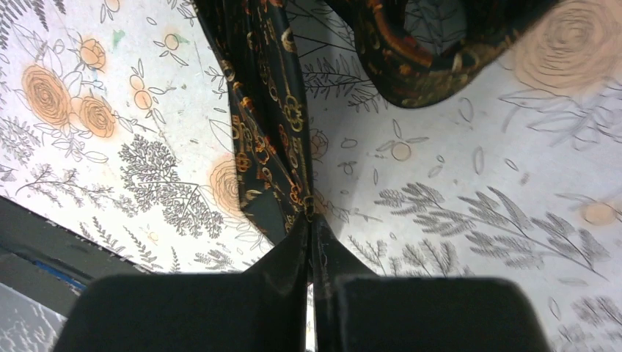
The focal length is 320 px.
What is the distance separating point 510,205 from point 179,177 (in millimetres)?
188

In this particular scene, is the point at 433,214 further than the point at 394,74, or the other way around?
the point at 433,214

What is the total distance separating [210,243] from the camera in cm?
21.9

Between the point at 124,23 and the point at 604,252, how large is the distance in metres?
0.27

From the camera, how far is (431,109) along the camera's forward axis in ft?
0.47

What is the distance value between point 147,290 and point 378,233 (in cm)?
15.4

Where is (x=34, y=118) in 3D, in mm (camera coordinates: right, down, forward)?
(-197, -43, 221)

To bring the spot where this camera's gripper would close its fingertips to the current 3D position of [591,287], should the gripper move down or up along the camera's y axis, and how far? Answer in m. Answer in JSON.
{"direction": "down", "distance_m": 0.035}

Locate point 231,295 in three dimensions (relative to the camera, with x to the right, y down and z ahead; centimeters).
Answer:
(-0.8, 1.2, 3.2)

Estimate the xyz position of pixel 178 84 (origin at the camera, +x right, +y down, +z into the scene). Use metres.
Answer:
(-0.076, -0.053, 0.176)

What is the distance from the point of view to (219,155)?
187 millimetres

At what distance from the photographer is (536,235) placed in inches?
5.94

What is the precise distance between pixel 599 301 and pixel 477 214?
0.07m

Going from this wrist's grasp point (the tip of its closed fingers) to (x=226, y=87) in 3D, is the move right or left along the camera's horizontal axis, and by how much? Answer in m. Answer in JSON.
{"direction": "left", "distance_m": 0.046}

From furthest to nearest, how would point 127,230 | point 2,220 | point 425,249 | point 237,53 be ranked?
point 2,220 → point 127,230 → point 425,249 → point 237,53

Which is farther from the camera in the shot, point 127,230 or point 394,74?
point 127,230

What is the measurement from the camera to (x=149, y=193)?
0.713ft

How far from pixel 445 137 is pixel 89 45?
0.671ft

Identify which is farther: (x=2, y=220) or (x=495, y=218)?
(x=2, y=220)

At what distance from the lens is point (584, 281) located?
6.02 inches

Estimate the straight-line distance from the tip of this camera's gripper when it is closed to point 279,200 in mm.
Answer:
19

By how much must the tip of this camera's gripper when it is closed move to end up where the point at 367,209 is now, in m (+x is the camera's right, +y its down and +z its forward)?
(0.030, -0.002, 0.023)

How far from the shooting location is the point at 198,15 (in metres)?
0.15

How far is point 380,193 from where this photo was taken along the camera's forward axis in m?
0.17

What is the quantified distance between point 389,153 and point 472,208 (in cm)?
4.9

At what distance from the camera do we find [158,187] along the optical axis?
212 mm

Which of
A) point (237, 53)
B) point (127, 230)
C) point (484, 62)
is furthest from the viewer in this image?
point (127, 230)
